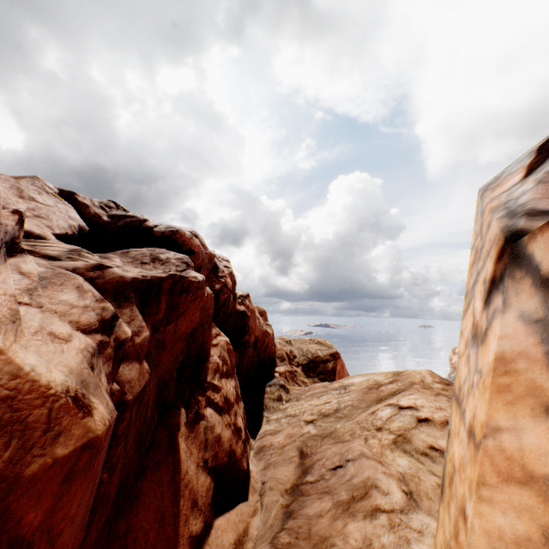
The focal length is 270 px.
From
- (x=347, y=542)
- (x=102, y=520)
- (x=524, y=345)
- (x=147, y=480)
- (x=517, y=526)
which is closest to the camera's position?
(x=517, y=526)

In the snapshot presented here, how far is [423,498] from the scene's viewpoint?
6.36 metres

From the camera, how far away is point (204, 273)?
1697 centimetres

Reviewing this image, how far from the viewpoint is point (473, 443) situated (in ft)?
13.0

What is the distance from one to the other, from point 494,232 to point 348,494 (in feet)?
22.7

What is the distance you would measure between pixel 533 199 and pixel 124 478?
934 cm

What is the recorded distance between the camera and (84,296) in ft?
12.9

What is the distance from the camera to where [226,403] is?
438 inches

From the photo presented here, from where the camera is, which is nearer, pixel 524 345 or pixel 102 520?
pixel 524 345

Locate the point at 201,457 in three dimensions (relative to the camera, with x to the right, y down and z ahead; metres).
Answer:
(-2.25, 5.62, 8.42)

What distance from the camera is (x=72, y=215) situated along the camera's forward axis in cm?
987

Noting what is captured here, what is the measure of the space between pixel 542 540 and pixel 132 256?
455 inches

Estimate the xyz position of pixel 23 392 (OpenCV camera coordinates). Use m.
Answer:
(-1.73, 0.81, 1.90)

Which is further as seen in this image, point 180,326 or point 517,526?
point 180,326

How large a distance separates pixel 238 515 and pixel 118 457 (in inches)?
206

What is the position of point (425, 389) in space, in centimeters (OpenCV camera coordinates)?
(646, 493, 1172)

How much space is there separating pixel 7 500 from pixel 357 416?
40.5ft

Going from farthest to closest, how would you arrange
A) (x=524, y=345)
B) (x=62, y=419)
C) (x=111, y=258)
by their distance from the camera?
1. (x=111, y=258)
2. (x=524, y=345)
3. (x=62, y=419)

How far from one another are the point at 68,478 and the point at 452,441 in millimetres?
5996

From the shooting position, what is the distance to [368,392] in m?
13.6

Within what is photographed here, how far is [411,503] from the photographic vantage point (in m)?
6.24

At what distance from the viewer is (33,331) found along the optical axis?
8.36ft

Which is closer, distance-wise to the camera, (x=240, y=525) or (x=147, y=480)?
(x=147, y=480)
